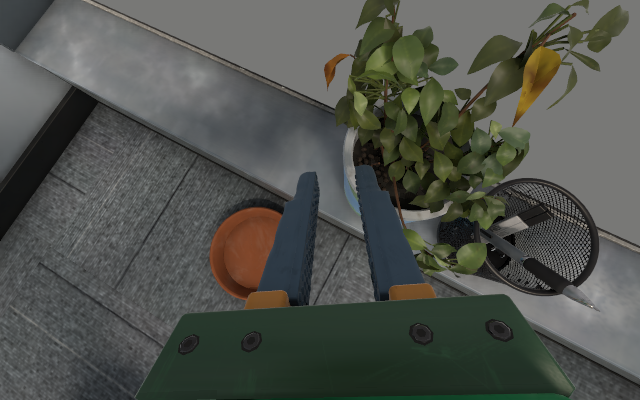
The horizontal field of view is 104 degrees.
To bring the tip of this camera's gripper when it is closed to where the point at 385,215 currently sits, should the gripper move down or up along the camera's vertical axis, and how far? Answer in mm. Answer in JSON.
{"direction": "down", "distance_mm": 20}

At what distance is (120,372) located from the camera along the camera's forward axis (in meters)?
0.41

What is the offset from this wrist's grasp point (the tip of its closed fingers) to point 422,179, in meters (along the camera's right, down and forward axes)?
(0.065, -0.002, 0.019)

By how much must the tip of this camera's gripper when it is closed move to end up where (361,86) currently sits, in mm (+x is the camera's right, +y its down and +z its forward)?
(14, -55, -16)

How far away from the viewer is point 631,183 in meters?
0.20

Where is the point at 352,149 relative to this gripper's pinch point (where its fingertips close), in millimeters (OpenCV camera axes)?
(15, -28, 38)

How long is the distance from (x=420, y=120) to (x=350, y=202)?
0.11 meters

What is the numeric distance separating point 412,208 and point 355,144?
7.4cm

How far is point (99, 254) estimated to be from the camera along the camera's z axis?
0.45m

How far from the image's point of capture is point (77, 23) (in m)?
0.38

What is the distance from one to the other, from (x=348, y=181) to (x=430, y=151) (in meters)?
0.08

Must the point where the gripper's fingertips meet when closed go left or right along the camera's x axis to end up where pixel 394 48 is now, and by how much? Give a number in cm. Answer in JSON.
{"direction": "right", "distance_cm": 2.3}

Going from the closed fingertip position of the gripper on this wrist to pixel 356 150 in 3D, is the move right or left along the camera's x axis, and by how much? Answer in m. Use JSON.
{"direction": "right", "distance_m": 0.022}

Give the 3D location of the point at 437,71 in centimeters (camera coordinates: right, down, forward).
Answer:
(5.9, -6.4, 12.5)

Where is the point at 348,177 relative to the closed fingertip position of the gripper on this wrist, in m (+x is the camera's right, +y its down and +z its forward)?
(0.012, -0.005, 0.034)

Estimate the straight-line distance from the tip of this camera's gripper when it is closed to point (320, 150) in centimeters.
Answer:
16.1

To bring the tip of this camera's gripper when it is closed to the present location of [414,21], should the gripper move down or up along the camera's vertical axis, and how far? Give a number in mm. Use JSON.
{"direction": "up", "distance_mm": 106}

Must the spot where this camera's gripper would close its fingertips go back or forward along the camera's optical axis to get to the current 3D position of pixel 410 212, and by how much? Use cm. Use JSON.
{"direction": "forward", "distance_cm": 2.5}

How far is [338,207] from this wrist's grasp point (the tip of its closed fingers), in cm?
14.1

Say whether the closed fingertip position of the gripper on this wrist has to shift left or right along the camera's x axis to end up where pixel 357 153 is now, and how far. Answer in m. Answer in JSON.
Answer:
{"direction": "right", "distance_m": 0.022}
